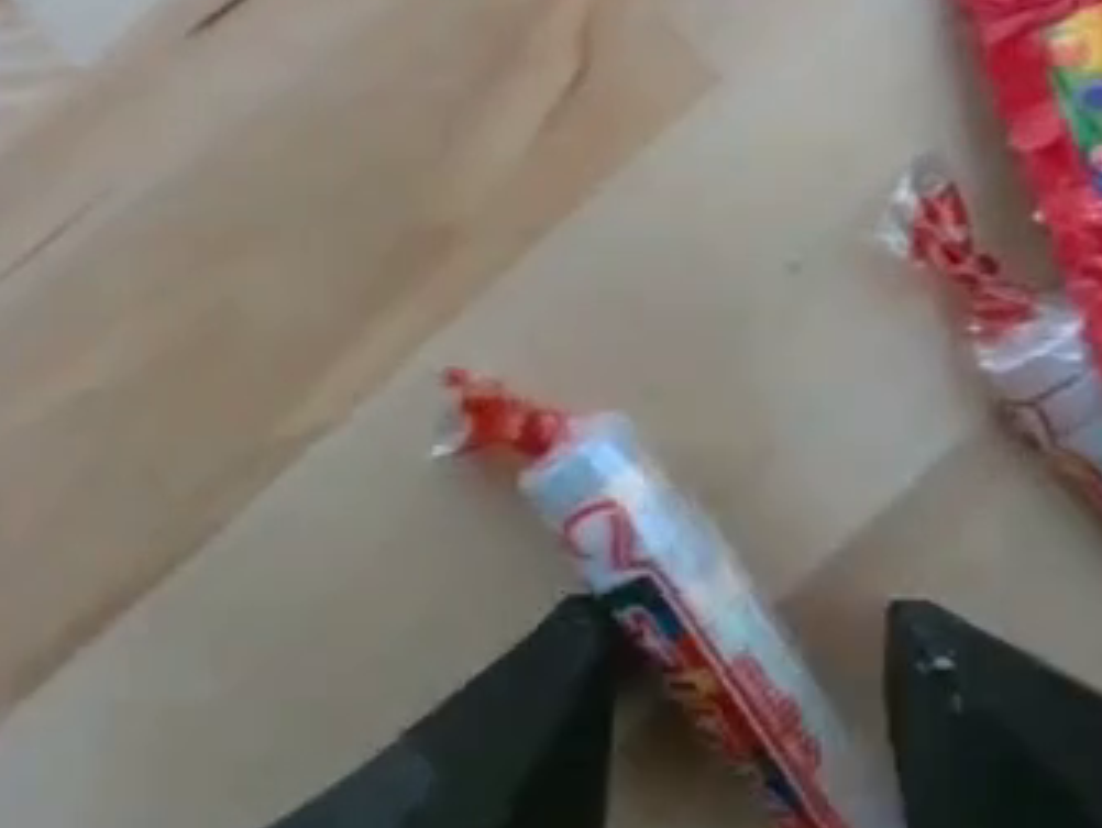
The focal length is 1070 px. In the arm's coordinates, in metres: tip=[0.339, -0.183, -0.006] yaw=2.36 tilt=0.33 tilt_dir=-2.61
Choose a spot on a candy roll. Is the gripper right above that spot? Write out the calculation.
Candy roll: at (711, 694)
Spot straight below the gripper: (751, 644)
Offset right in the picture ≈ -0.005 m
Offset up in the picture ≈ -0.004 m
Picture right, in the arm's axes = (cos(yaw), sin(yaw)) = (cos(2.36), sin(2.36)) = (-0.710, 0.704)
Picture up, in the arm's axes = (-sin(yaw), cos(yaw)) = (-0.704, -0.710)
Move = offset right × picture right + offset up × picture up = -0.005 × (-0.710, 0.704) + (-0.004) × (-0.704, -0.710) = (0.006, -0.001) m
New position = tip + move = (0.339, -0.183) + (0.006, -0.001) = (0.345, -0.184) m
Length of the move = √(0.006² + (-0.001)²) = 0.006 m
Lined up (within 0.02 m)? 0.006 < 0.02, so yes
